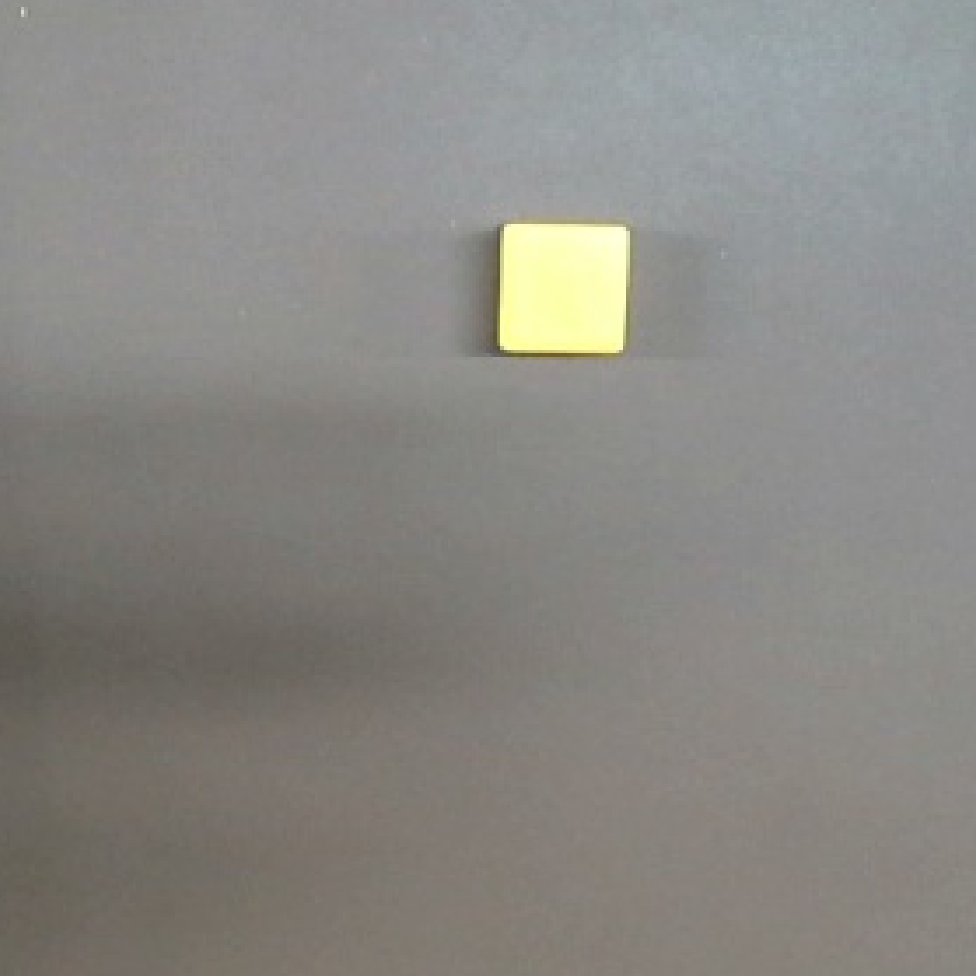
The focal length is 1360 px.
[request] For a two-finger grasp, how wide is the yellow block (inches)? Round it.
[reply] 2 in.
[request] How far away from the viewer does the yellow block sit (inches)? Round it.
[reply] 21 in.
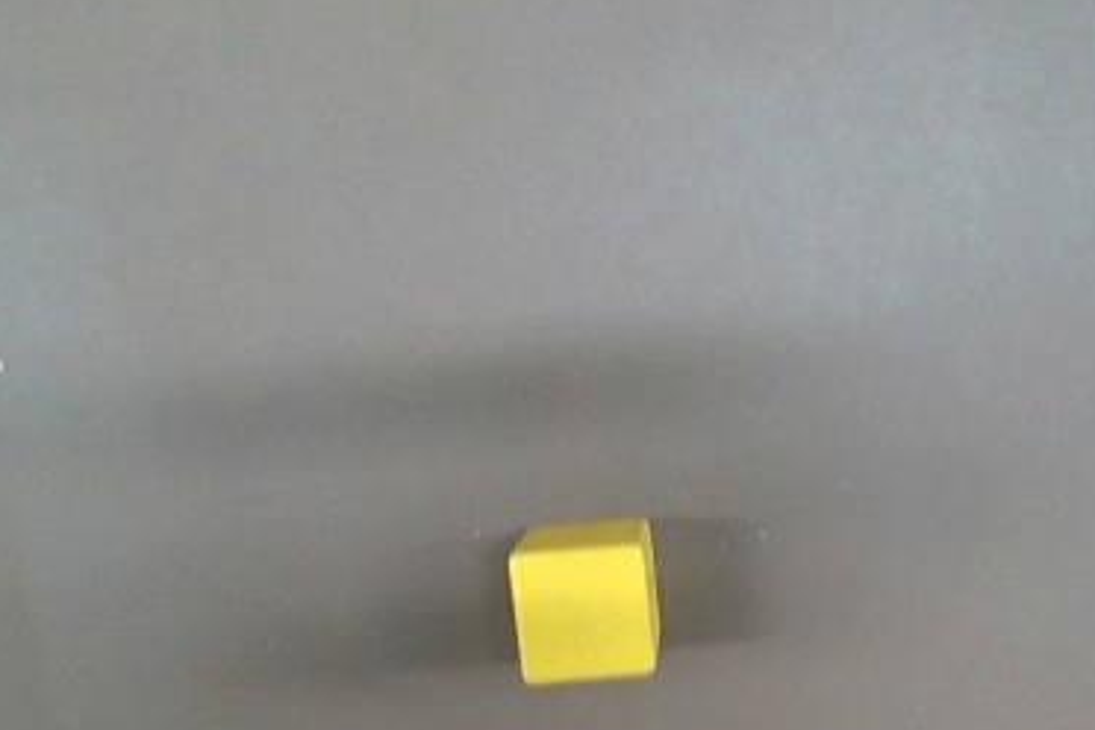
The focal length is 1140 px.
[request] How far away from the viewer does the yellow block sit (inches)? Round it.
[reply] 17 in.
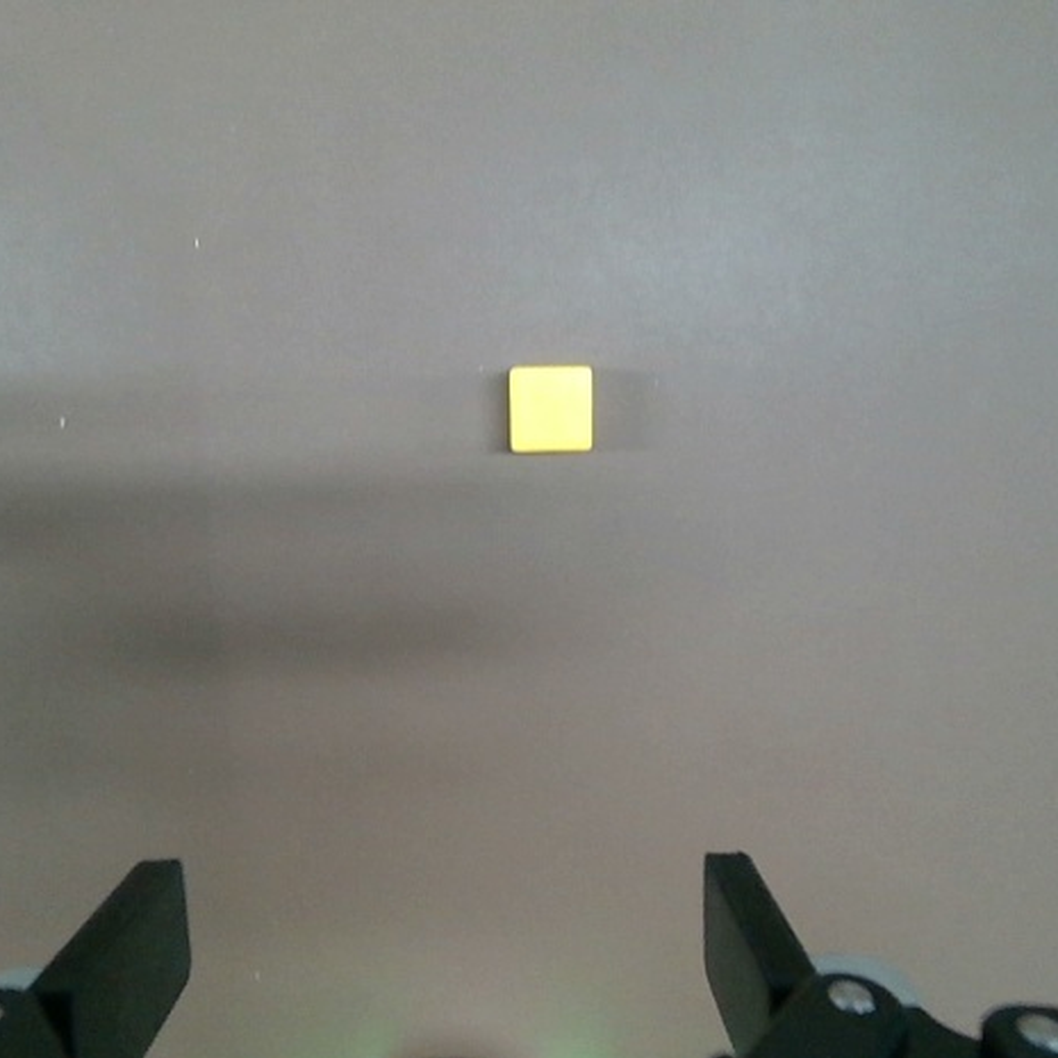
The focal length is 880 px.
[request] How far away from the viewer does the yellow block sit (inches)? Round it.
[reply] 21 in.
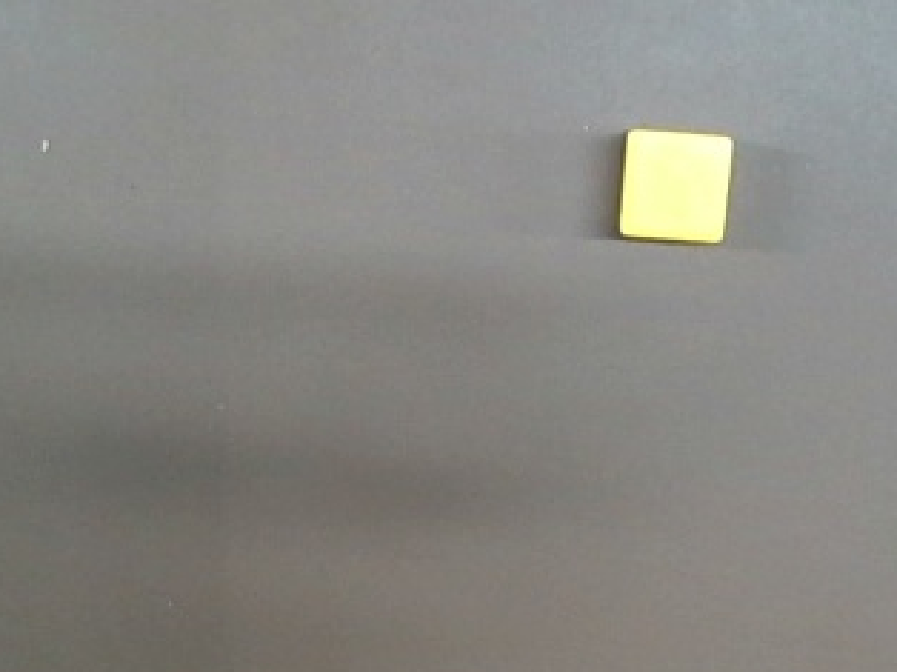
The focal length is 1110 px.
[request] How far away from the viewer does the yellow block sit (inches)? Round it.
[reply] 21 in.
